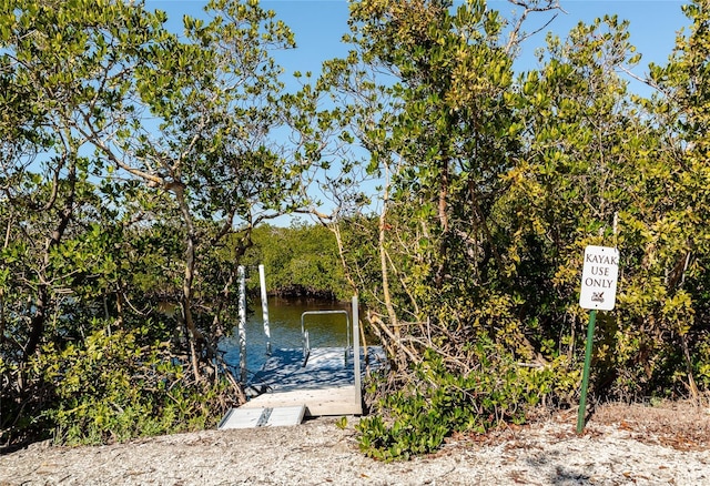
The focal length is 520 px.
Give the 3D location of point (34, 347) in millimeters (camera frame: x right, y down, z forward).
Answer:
(-3854, 1262, 6297)

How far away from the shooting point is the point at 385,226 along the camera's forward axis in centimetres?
662

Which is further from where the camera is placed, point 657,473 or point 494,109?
point 494,109

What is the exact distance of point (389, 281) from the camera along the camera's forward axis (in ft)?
30.2

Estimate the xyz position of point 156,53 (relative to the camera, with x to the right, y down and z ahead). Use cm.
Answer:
(-209, -199, 551)

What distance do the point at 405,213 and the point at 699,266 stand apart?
3.16 metres

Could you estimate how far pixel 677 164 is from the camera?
482 centimetres

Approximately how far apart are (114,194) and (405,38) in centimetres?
398

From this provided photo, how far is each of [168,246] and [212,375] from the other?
6.28 ft

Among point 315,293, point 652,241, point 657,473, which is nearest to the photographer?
point 657,473

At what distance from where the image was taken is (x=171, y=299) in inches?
293

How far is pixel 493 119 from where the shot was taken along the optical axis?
496 centimetres

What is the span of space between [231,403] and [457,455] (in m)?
3.89

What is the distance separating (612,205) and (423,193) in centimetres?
193

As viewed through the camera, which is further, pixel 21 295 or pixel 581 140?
pixel 21 295

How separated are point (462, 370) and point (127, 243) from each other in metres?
4.41

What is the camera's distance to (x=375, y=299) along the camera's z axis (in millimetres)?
7141

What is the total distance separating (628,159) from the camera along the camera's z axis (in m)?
4.86

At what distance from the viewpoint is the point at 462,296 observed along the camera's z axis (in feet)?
19.1

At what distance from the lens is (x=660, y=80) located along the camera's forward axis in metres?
4.99

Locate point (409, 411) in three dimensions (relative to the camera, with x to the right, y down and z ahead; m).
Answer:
(0.49, 1.51, 4.70)

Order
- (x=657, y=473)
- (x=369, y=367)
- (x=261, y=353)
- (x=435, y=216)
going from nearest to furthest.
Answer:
(x=657, y=473) → (x=435, y=216) → (x=369, y=367) → (x=261, y=353)

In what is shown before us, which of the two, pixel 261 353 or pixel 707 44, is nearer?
pixel 707 44
